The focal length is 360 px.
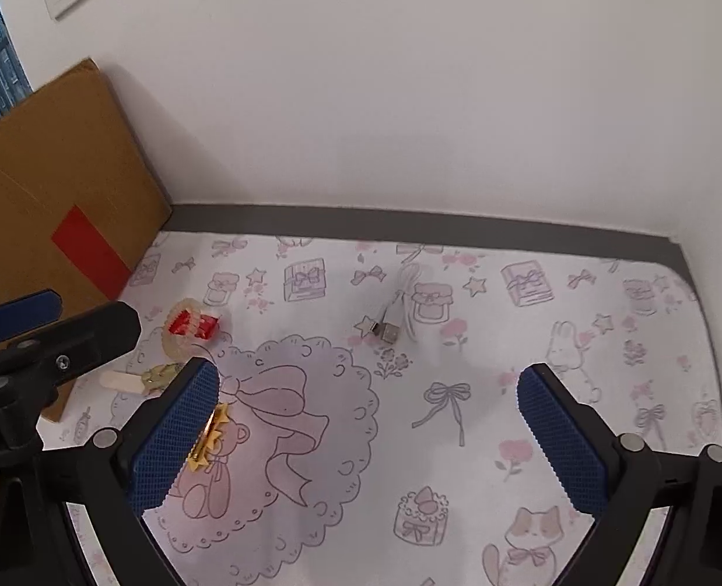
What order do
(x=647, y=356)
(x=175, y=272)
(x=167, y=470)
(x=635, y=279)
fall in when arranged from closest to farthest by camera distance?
(x=167, y=470) < (x=647, y=356) < (x=635, y=279) < (x=175, y=272)

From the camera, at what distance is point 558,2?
0.488ft

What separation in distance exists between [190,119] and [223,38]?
0.333ft

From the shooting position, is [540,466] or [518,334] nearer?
[540,466]

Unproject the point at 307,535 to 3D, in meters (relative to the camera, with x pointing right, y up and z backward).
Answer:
(-0.034, -0.155, -0.189)

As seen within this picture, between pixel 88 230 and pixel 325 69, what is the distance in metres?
0.268

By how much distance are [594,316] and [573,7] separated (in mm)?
234

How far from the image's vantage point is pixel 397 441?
0.722ft

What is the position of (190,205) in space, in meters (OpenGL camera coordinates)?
(-0.212, 0.104, -0.401)

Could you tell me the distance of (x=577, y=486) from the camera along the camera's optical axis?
0.220 ft

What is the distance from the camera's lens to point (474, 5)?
0.171 metres

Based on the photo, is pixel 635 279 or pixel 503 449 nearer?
pixel 503 449

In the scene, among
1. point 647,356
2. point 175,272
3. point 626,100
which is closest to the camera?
point 626,100

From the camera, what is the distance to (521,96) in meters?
0.219

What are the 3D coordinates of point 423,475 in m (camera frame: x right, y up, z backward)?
(0.038, -0.116, -0.204)

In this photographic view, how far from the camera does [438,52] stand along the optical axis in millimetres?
208

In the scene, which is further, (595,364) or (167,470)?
(595,364)

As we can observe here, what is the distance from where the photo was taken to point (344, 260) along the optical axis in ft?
1.031

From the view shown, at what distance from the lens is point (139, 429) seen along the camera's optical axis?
0.072m

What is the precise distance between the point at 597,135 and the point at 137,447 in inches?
13.00

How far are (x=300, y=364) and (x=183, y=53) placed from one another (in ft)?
0.930

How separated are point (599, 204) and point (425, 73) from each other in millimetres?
203

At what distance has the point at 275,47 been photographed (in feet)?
0.738
